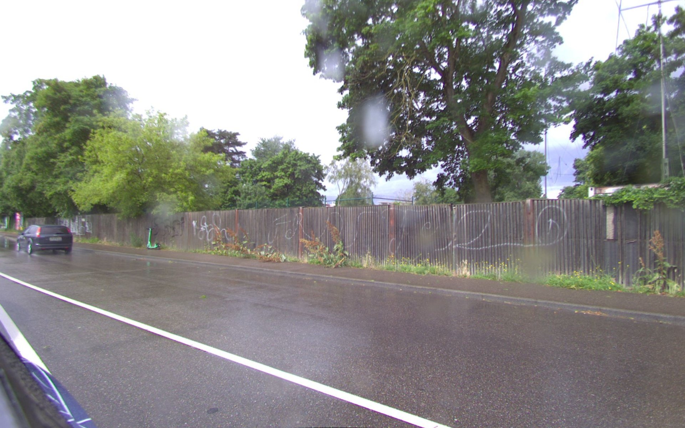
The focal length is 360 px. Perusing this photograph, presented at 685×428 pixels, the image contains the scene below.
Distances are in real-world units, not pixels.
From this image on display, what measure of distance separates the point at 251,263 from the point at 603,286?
1054cm

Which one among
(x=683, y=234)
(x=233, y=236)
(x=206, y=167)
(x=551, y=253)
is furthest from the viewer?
(x=206, y=167)

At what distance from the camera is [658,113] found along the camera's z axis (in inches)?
902

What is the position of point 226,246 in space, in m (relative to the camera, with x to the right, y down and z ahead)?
(-4.67, 1.38, 14.99)

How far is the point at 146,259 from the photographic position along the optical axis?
16253mm

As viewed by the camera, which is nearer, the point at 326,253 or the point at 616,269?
the point at 616,269

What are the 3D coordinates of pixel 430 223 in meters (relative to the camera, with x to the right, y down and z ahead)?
(2.76, 0.30, 10.59)

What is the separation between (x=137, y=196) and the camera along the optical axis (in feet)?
65.3

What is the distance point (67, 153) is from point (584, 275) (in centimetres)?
3189

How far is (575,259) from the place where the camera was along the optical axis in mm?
8566

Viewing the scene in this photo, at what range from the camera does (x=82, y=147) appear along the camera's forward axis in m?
24.3

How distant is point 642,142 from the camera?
68.1 feet

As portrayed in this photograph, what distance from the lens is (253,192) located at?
59.6 meters

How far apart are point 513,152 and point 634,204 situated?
9.99m

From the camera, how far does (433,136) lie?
768 inches

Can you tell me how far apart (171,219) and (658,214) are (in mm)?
20231

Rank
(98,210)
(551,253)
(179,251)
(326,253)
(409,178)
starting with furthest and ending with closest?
1. (98,210)
2. (409,178)
3. (179,251)
4. (326,253)
5. (551,253)

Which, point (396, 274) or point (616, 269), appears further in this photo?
point (396, 274)

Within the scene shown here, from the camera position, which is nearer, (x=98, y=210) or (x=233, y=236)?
(x=233, y=236)

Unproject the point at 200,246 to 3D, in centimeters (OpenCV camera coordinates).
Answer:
(-690, 165, 1797)

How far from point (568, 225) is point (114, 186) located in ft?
63.9

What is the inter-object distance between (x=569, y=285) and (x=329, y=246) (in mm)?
7404

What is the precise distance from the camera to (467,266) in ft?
32.6
